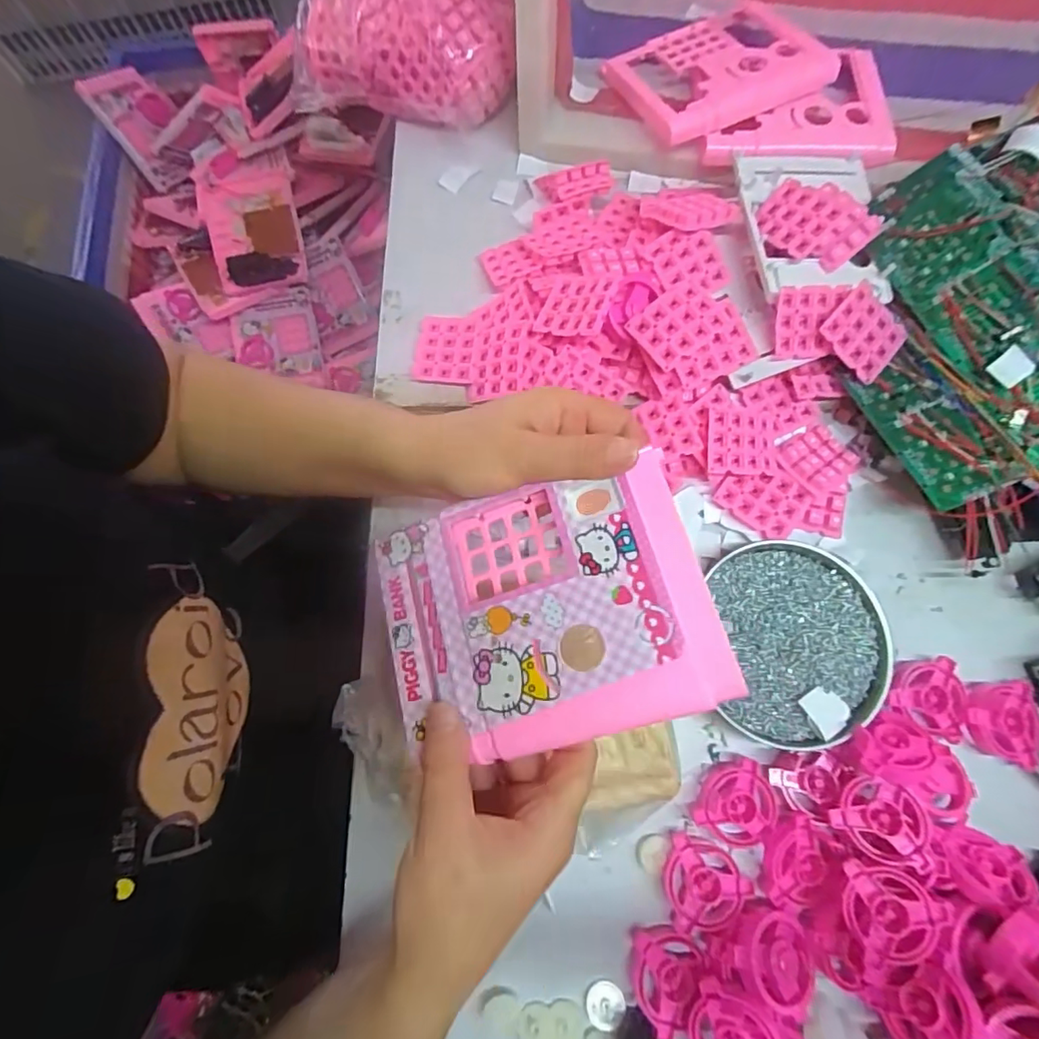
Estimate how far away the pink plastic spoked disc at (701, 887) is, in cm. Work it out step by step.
Endpoints: (687, 832), (687, 932)
Actual span ≈ 6.3 cm
Apparent span = 932 - 832 = 100 px
Focal length ≈ 530 px
Distance from the camera = focal length × actual span / apparent span = 530 × 6.3 / 100 = 33.4 cm
